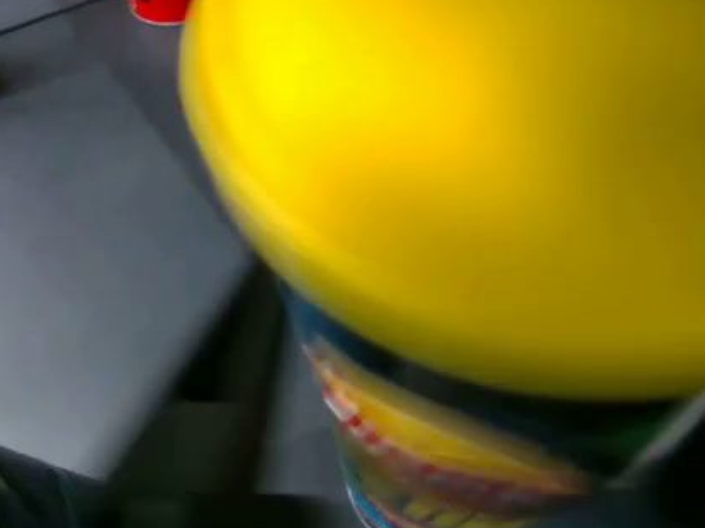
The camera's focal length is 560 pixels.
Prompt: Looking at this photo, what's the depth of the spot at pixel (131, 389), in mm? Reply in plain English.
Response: The camera is separated from the spot at pixel (131, 389) by 248 mm.

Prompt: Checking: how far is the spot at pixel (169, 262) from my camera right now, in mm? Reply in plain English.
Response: The distance from the camera to the spot at pixel (169, 262) comes out to 284 mm.

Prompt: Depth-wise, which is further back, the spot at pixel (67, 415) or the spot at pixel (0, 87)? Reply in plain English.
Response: In terms of distance to the camera, between the spot at pixel (67, 415) and the spot at pixel (0, 87) the larger belongs to the spot at pixel (0, 87).

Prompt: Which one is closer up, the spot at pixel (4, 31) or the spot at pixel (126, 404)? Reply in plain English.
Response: Checking the spot at pixel (4, 31) against the spot at pixel (126, 404), the one with less depth is the spot at pixel (126, 404).

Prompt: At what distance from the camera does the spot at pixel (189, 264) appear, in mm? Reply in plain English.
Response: Seen from the camera, the spot at pixel (189, 264) lies at a depth of 283 mm.

